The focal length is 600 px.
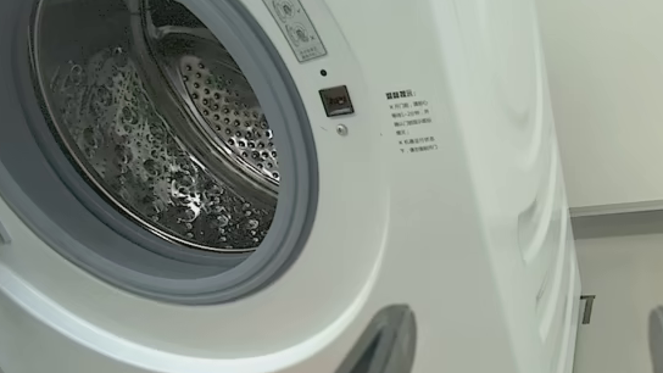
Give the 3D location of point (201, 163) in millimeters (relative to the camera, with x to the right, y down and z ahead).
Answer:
(-179, -26, 955)

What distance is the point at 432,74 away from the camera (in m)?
0.43

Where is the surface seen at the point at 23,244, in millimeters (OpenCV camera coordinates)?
(-293, 63, 678)

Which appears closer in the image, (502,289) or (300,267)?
(502,289)

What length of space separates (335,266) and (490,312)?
0.470 feet

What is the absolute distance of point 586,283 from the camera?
99.4 cm

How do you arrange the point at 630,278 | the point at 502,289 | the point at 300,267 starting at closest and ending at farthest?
the point at 502,289, the point at 300,267, the point at 630,278

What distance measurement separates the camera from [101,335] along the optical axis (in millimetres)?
681

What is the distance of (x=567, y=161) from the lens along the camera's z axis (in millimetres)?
1054

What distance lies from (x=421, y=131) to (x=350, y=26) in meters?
0.08

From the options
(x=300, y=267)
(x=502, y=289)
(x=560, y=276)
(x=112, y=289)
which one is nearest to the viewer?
(x=502, y=289)

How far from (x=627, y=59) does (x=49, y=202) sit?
32.41 inches

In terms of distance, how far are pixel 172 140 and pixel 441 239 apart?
530mm

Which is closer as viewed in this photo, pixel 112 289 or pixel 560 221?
pixel 112 289

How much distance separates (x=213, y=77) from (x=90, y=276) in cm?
32.5

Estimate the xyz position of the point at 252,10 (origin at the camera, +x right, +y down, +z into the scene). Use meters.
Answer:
(-0.052, -0.121, 0.487)

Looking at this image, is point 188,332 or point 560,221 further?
point 560,221

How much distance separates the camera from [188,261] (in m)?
0.68

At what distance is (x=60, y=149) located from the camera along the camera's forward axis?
692 mm

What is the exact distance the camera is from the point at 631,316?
2.813ft

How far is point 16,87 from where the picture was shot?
2.161 ft

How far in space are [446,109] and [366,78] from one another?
59 millimetres

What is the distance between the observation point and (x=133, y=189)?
0.77 m
